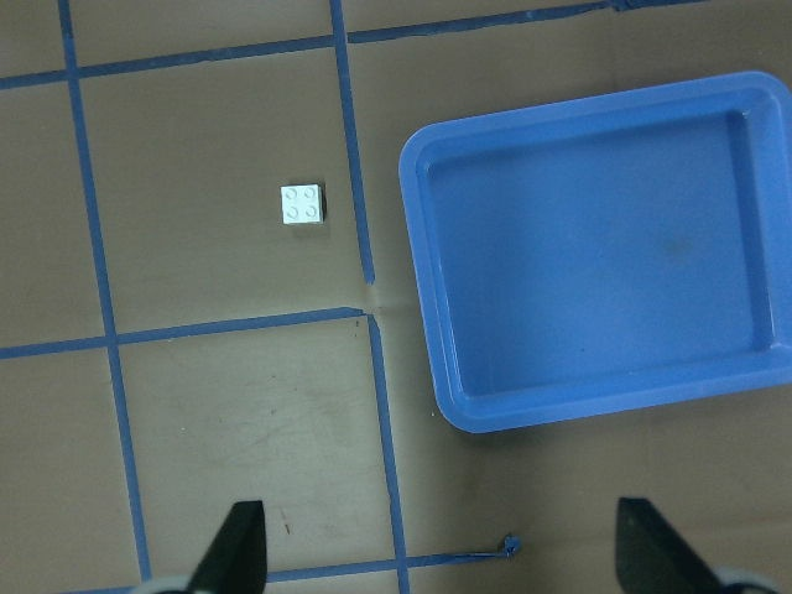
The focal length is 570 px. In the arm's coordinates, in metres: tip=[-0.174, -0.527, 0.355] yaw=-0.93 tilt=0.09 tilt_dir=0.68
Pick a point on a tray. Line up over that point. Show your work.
Tray: at (606, 248)
Spot straight below the gripper: (418, 354)
Gap right in the picture ≈ 0.170 m
Gap up in the picture ≈ 0.092 m
Picture right, in the arm's axes = (cos(yaw), sin(yaw)) = (cos(-0.93), sin(-0.93)) = (0.598, -0.802)
Picture up, in the arm's axes = (-sin(yaw), cos(yaw)) = (0.802, 0.598)
Move = gap right × picture right + gap up × picture up = 0.170 × (0.598, -0.802) + 0.092 × (0.802, 0.598) = (0.175, -0.081) m
Target = tip + move = (-0.174, -0.527) + (0.175, -0.081) = (0.001, -0.608) m
Distance to move = √(0.175² + (-0.081)²) = 0.193 m
Lined up already (within 0.02 m)? 0.193 ≥ 0.02, so no
